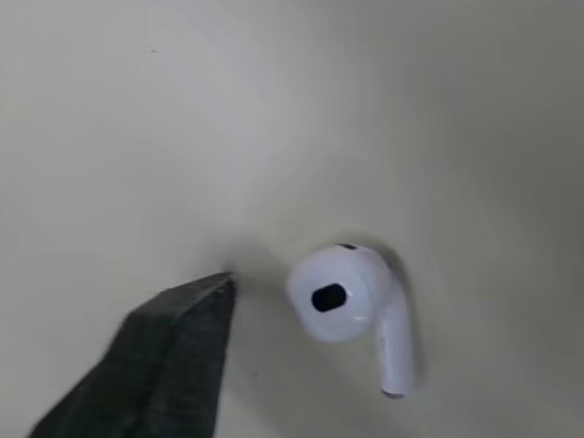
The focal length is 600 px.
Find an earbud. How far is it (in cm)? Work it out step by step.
Location: (342, 289)
Endpoints: (340, 341), (399, 282)
Size in pixels = √((399 − 340)² + (341 − 282)²) = 83 px
Actual size ≈ 1.6 cm
Depth = focal length × actual size ÷ size in pixels = 600 × 1.6 ÷ 83 = 11.6 cm
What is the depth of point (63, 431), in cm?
6.2
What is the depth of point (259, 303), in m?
0.12
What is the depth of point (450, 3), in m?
0.10
